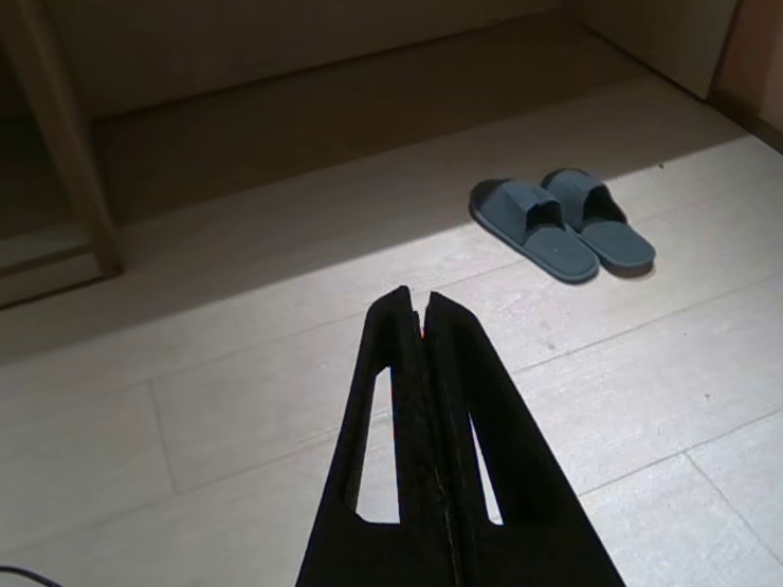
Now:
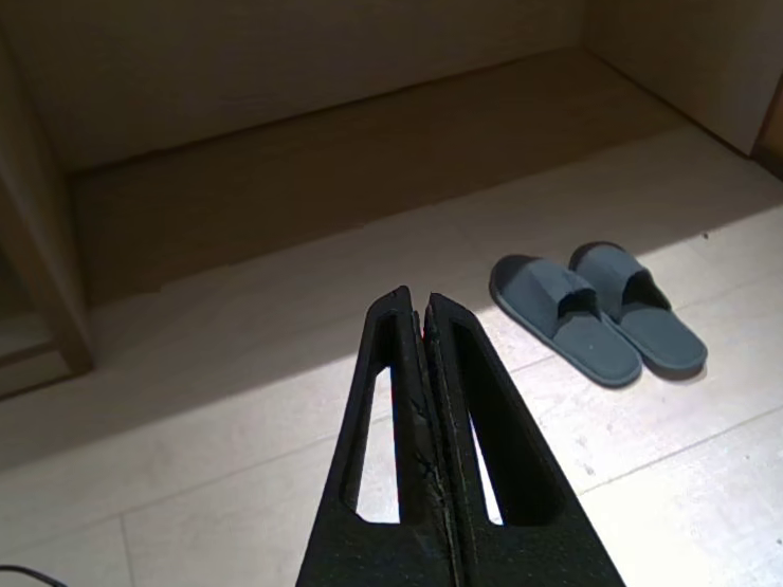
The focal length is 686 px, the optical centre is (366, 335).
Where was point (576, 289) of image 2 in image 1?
[542, 201]
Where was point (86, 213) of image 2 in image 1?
[110, 150]
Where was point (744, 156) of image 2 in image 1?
[700, 100]
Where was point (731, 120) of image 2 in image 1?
[689, 69]
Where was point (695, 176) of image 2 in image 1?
[656, 117]
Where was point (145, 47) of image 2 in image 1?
[164, 1]
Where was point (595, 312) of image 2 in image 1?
[560, 224]
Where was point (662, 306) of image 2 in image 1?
[619, 219]
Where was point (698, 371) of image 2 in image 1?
[648, 270]
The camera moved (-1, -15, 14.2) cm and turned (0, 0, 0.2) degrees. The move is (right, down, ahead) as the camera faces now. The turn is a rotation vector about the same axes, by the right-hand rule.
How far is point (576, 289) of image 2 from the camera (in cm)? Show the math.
Match in image 1: (542, 201)
Lens distortion: small
With the camera's turn undone = (542, 201) rotated by (0, 0, -0.2) degrees = (542, 200)
Parallax in y = 200 - 289 = -89 px
Pixels from centre = 200 - 335 = -135 px
Depth = (focal length * move down - pixels from centre * move ahead) / parallax = (686 * (-15) - (-135) * 14.2) / (-89) = (-10290 - (-1917)) / (-89) = -8373 / (-89) = 94.1 cm
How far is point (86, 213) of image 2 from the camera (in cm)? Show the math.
Match in image 1: (110, 150)
Lens distortion: small
With the camera's turn undone = (110, 150) rotated by (0, 0, -0.2) degrees = (109, 151)
Parallax in y = 151 - 213 = -62 px
Pixels from centre = 151 - 335 = -184 px
Depth = (focal length * move down - pixels from centre * move ahead) / parallax = (686 * (-15) - (-184) * 14.2) / (-62) = (-10290 - (-2612.8)) / (-62) = -7677.2 / (-62) = 123.8 cm
